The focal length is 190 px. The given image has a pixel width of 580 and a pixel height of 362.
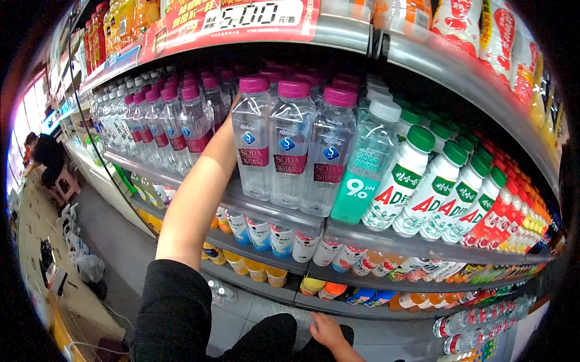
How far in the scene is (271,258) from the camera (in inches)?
22.50

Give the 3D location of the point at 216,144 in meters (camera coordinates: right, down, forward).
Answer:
(-0.119, -0.068, 0.274)

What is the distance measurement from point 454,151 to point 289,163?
9.43 inches

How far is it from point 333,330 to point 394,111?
22.01 inches

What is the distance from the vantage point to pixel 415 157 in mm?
201

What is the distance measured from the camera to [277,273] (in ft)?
2.157

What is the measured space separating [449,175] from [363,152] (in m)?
0.141

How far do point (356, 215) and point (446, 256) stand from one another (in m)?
0.254

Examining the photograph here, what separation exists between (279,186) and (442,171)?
0.878ft

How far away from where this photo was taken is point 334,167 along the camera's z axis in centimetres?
24.5

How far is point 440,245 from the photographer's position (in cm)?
29.1

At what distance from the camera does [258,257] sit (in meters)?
0.584

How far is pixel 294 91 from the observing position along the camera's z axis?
198 millimetres

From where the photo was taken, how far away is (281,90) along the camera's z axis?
19.9 centimetres

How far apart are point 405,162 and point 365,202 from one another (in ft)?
0.306

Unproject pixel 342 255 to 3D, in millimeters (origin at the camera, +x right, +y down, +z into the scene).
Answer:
(144, 189, 475)

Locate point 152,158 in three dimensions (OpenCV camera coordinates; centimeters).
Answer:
(-35.1, -7.1, 37.4)

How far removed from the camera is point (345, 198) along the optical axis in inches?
10.99
